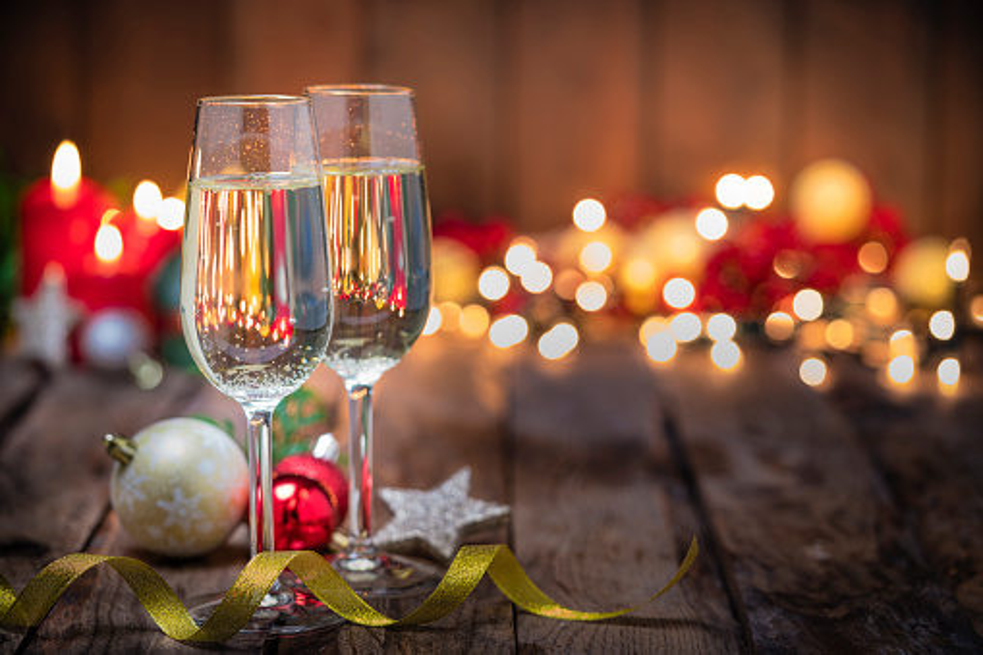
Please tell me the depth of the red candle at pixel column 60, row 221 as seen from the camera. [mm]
1345

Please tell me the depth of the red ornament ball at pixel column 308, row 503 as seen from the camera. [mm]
855

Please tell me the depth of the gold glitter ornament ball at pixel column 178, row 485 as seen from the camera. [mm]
847

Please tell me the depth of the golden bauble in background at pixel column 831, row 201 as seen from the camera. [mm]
1563

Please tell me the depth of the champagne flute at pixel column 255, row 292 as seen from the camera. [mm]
726

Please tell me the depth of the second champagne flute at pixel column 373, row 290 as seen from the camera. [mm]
789

